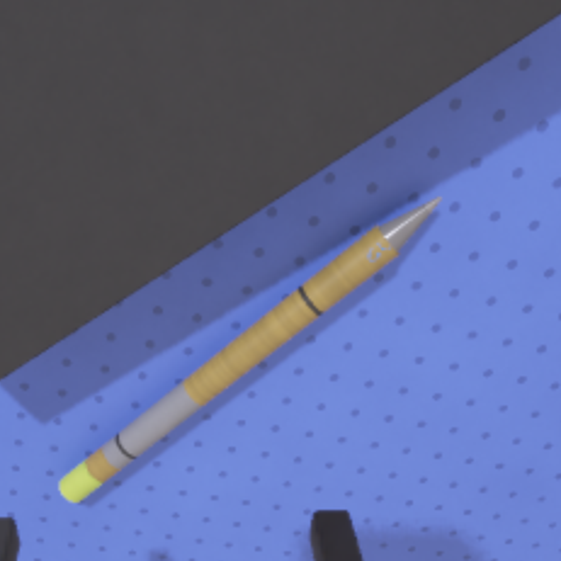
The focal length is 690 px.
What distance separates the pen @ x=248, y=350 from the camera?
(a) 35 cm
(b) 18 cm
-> b
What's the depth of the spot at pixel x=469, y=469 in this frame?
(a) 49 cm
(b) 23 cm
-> b
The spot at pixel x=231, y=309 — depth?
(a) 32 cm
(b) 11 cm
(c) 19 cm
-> c
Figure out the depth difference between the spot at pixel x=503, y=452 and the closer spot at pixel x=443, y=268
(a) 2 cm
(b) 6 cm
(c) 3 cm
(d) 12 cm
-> c
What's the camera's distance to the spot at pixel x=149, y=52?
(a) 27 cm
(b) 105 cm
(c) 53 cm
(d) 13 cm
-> d
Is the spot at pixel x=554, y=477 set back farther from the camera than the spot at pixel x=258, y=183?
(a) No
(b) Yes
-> b
